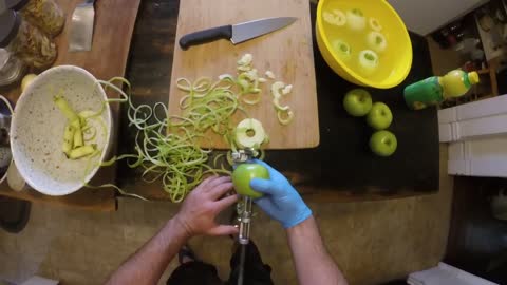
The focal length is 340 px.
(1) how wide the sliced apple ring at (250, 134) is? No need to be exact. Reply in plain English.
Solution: I'd put it at 3 inches.
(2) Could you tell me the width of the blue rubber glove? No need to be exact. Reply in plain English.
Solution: 3 inches or so.
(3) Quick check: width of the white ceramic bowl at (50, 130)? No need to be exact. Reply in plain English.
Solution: 12 inches, roughly.
